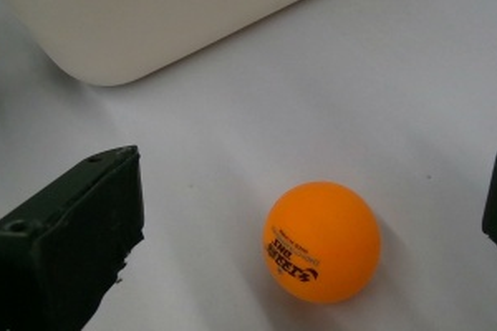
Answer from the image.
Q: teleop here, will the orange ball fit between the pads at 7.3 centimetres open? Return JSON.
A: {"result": true}
